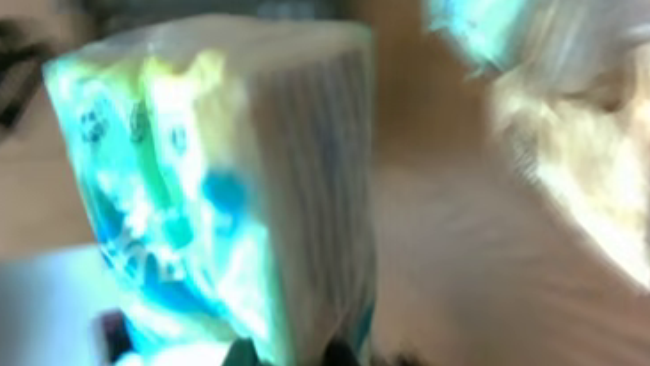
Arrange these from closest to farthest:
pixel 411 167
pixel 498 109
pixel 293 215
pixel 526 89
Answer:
pixel 293 215
pixel 526 89
pixel 498 109
pixel 411 167

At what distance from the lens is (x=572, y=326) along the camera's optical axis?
1.189ft

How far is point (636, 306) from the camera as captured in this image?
0.314m

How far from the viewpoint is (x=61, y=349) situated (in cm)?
252.6

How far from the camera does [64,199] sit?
839 millimetres

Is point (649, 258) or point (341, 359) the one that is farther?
point (649, 258)

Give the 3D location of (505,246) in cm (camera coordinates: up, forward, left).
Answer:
(-4.4, 41.4, -12.8)

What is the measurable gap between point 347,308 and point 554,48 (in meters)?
0.248

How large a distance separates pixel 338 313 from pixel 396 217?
48.5 cm

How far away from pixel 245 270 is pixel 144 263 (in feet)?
0.073

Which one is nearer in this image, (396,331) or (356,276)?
(356,276)

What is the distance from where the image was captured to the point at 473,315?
46.9cm

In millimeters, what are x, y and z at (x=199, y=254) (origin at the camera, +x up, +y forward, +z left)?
(-11, 90, 20)

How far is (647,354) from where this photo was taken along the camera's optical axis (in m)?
0.312

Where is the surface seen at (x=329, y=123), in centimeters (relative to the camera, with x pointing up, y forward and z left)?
(0.9, 8.6, -0.1)

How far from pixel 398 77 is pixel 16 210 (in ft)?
1.991

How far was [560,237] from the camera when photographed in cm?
35.9

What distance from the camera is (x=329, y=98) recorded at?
86mm

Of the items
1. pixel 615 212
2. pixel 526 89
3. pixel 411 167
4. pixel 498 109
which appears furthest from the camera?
pixel 411 167

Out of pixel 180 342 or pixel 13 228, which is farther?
pixel 13 228

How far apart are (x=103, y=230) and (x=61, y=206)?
82.2cm

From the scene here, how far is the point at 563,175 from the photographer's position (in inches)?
11.24

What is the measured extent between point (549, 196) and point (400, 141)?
0.635 ft
